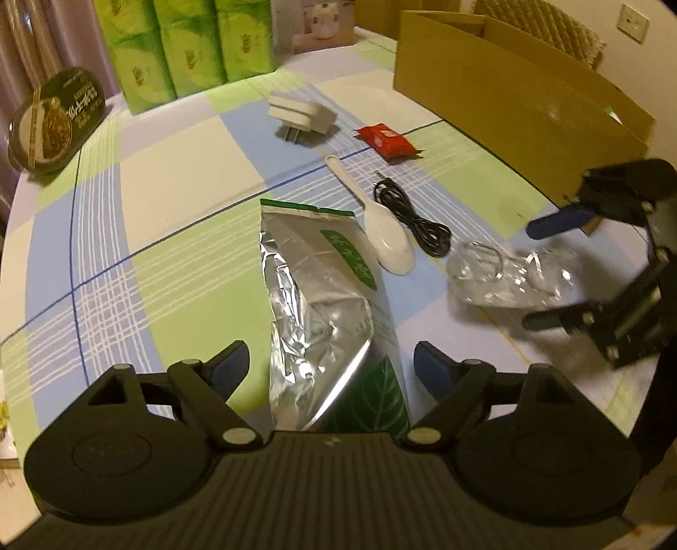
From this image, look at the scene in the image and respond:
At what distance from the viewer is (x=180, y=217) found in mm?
268

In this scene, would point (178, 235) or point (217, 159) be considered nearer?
point (178, 235)

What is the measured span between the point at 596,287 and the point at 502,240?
0.115 metres

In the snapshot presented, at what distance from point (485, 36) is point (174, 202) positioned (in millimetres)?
552

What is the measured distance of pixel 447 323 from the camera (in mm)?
216

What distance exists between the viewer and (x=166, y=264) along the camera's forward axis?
0.240m

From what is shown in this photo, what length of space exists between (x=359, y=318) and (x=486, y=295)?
0.104 metres

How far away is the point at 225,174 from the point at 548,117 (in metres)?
0.336

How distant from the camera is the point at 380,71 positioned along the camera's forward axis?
44.5cm

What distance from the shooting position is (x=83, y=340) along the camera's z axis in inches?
7.76

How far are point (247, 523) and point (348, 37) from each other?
68.7 cm

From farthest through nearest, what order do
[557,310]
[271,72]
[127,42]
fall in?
[271,72] → [127,42] → [557,310]

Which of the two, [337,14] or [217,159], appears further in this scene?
[337,14]

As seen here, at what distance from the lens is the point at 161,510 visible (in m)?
0.035

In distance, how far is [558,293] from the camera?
0.173m

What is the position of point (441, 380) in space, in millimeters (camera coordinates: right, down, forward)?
(39, 40, 106)

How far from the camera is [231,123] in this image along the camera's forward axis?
0.352 meters

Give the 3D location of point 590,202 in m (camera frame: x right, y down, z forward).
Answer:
(0.182, -0.049, 0.167)

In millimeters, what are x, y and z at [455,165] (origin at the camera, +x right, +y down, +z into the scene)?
(131, -115, 314)

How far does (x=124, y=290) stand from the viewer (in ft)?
0.737

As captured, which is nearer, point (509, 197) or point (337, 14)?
point (509, 197)

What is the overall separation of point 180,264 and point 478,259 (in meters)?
0.226

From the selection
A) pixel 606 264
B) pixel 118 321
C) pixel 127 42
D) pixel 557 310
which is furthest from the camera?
pixel 127 42
